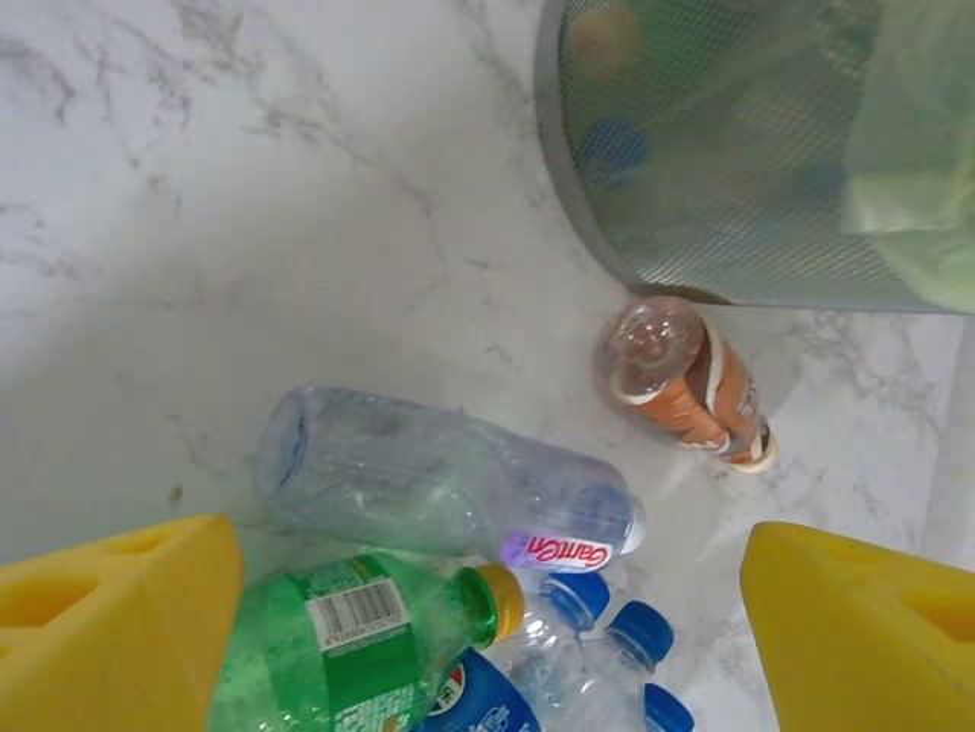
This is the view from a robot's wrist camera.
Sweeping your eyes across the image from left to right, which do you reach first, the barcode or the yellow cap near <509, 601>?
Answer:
the barcode
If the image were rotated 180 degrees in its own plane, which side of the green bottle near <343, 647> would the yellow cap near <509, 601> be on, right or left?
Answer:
left
